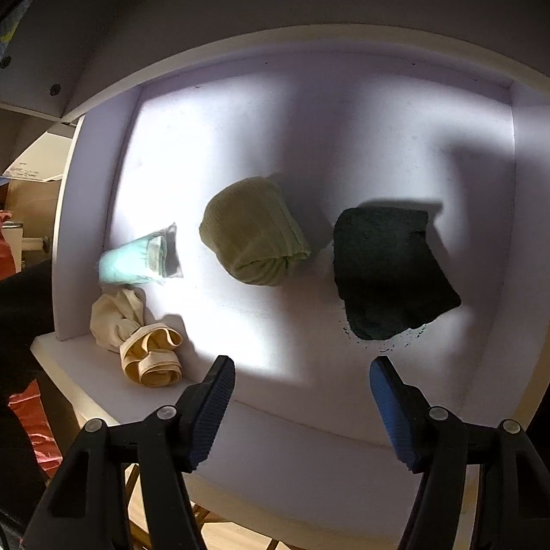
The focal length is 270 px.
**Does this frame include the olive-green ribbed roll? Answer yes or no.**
Yes.

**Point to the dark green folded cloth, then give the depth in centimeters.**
(386, 268), 14.3 centimetres

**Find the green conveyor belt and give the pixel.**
Not visible.

